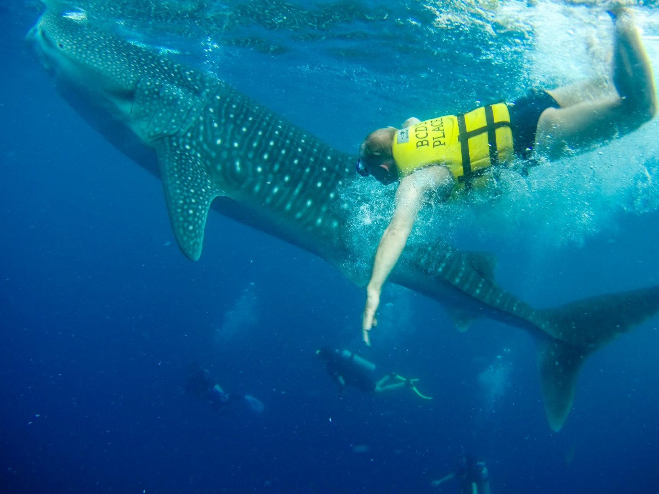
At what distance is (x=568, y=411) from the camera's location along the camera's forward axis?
6.18m

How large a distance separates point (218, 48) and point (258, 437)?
17.9 metres

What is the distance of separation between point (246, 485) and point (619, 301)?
1416 centimetres

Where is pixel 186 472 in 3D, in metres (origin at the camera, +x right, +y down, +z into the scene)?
(-5.29, 8.40, 15.98)

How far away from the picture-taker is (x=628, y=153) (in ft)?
65.6

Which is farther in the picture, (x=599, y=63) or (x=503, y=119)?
(x=599, y=63)

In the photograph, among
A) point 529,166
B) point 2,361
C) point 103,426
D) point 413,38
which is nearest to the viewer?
point 529,166

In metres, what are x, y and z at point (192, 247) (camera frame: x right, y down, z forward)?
(-1.68, 0.00, 5.17)

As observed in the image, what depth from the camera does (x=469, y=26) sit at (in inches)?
467

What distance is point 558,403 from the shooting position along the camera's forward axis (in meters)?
6.21

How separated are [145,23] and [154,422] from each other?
1745 centimetres

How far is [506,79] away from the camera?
15562mm

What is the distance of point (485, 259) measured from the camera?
642 cm

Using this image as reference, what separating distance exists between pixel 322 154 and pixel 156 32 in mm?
16339

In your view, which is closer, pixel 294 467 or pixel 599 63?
pixel 599 63

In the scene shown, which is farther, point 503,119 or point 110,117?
point 110,117

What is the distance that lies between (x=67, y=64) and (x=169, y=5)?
31.3ft

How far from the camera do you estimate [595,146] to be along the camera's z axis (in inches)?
171

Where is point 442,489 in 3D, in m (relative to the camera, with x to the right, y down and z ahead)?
(4.62, 9.88, 17.15)

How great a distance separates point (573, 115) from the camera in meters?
3.85

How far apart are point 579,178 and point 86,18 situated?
29.2 m

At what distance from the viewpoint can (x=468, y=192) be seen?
4.46 m

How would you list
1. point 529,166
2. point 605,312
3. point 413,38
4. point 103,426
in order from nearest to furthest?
point 529,166
point 605,312
point 413,38
point 103,426
